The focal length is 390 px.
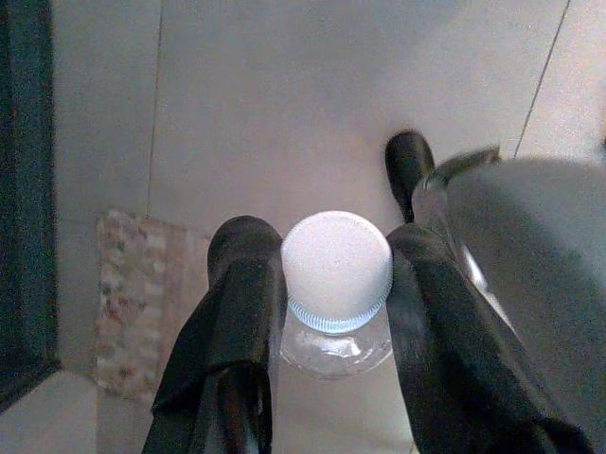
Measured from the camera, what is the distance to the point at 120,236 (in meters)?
0.706

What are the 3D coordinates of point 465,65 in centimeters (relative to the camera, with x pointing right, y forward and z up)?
(22.8, 54.4, 22.5)

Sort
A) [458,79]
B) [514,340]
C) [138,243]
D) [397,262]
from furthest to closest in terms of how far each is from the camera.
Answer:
[138,243], [458,79], [397,262], [514,340]

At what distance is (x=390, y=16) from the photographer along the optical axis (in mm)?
536

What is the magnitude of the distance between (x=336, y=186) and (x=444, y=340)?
0.563 m

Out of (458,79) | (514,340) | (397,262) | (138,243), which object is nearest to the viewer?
(514,340)

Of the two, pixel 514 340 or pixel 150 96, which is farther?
pixel 150 96

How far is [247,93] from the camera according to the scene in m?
0.601

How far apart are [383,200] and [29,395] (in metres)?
0.775

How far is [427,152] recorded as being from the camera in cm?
57.6

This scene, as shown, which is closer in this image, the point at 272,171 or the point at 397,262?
the point at 397,262

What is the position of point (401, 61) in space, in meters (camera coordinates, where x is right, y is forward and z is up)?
(0.138, 0.553, 0.234)

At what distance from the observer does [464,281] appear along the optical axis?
0.229 ft

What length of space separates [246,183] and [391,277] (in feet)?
1.880

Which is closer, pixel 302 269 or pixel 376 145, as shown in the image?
pixel 302 269

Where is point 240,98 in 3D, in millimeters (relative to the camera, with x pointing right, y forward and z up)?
(-103, 606, 197)

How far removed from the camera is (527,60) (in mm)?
531

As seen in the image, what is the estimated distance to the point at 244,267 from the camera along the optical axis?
0.076 metres

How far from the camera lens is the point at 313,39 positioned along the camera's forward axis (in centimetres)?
56.2

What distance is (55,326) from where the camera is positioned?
2.591 feet

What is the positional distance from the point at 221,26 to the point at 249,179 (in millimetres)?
235

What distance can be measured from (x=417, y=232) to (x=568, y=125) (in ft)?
1.915

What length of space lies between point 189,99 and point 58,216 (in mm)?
347
